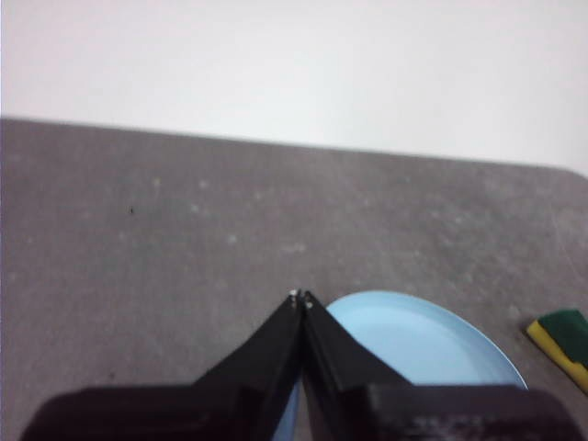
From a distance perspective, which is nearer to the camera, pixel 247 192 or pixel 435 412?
pixel 435 412

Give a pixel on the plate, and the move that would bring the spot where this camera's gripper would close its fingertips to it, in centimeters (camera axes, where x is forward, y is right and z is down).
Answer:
[413, 341], offset (28.3, 11.2, 9.2)

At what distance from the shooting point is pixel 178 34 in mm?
671

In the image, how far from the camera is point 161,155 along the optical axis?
66.3 cm

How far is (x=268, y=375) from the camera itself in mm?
83

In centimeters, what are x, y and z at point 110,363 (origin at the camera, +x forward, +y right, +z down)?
(33.0, -15.0, 11.2)

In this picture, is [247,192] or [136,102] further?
[136,102]

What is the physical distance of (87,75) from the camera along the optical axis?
66.8 cm

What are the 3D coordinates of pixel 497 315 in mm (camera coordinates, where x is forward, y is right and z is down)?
(496, 232, 111)

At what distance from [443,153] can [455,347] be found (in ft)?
2.052

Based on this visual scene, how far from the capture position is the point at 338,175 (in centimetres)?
74.5

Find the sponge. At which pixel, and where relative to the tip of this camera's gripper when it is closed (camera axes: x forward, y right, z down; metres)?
(562, 337), offset (0.309, 0.276, 0.096)

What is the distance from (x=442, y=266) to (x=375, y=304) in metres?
0.171

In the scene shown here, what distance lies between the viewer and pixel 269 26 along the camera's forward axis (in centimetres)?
70.2

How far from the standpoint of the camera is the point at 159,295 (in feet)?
1.321

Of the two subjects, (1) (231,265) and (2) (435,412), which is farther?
(1) (231,265)

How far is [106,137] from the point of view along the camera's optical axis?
67.7 centimetres

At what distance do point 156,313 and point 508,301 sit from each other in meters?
0.417

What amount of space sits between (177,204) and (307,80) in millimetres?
368
